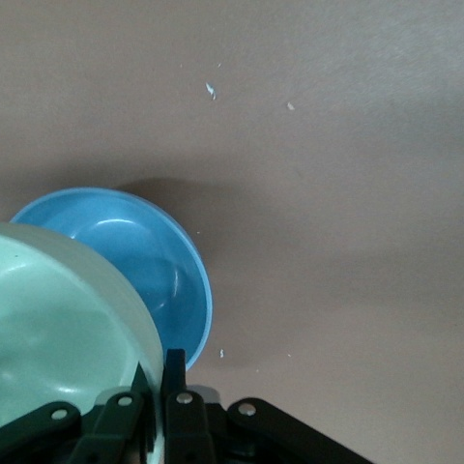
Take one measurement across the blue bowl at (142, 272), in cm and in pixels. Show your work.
Actual size ≈ 11.6 cm
Edges: (59, 191), (211, 323)
Size in pixels = √((211 − 59)² + (323 − 191)²) = 201 px
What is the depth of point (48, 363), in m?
0.175
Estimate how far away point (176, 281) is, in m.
0.248
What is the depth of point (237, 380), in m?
0.279
